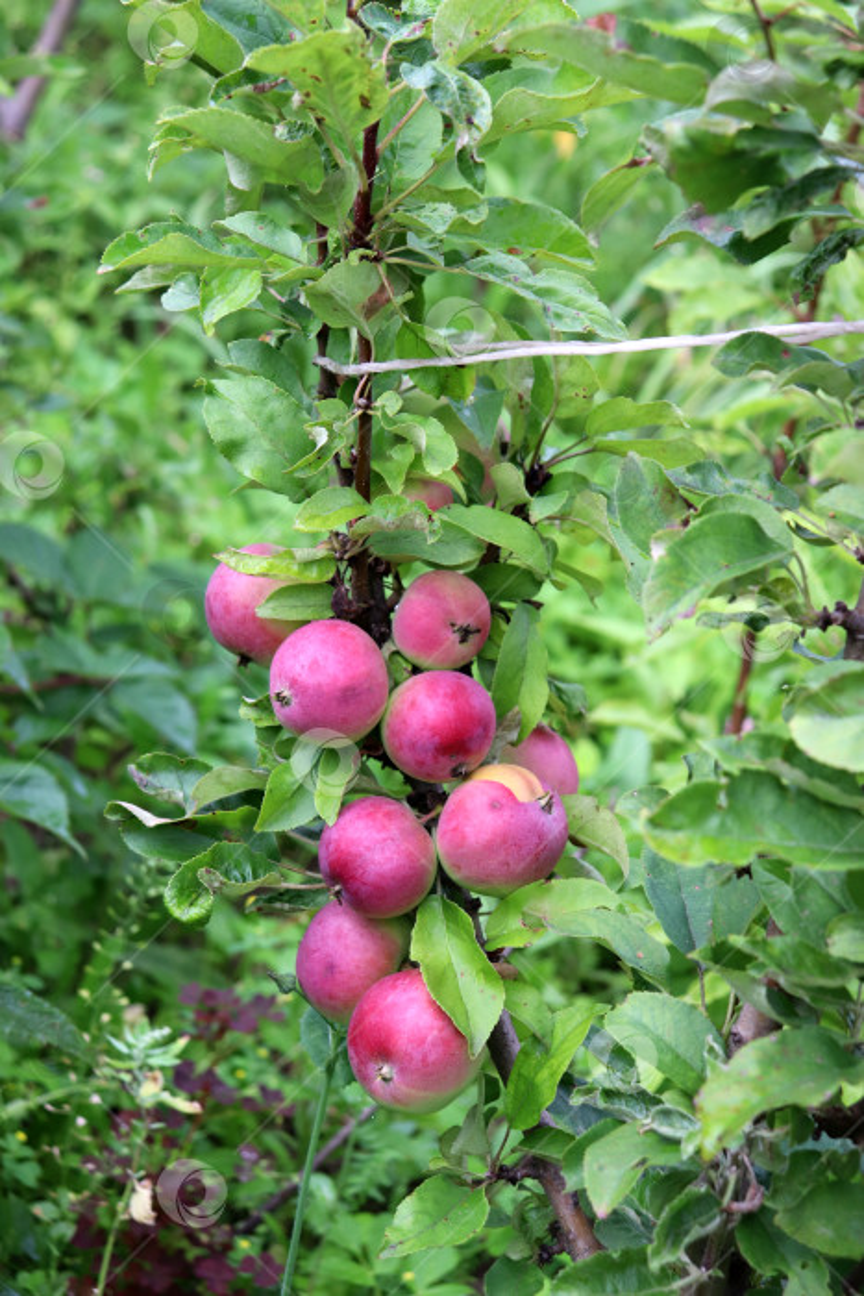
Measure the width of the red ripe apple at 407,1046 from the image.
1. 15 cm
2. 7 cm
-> 2. 7 cm
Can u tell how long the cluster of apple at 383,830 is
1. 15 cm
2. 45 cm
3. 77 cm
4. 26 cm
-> 4. 26 cm
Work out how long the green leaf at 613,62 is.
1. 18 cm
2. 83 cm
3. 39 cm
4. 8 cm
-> 4. 8 cm
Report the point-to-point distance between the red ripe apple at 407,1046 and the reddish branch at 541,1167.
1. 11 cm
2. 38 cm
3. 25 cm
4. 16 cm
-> 1. 11 cm
